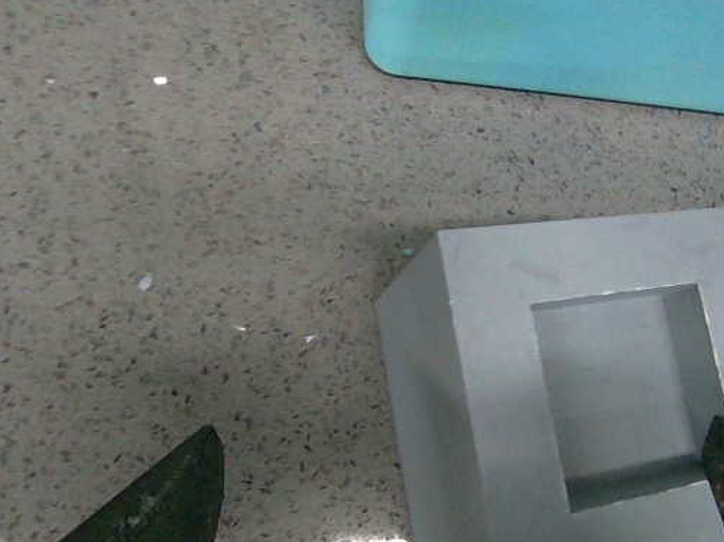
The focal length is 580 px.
fingertip plane to the square-recess cube at (x=565, y=357) ... 5 cm
end effector lateral offset to the square-recess cube at (x=565, y=357) ... right 3 cm
